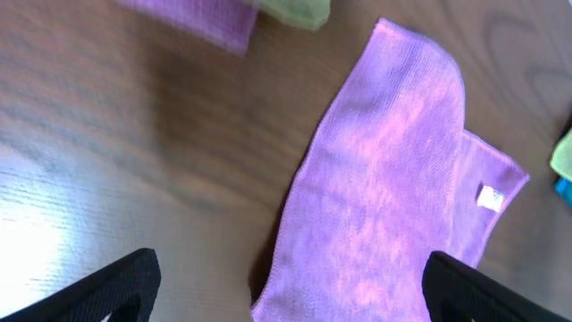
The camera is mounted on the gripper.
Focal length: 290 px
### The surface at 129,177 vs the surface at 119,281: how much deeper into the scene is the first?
0.10 metres

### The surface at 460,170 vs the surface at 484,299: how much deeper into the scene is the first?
0.25 metres

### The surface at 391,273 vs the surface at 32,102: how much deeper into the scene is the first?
0.15 metres

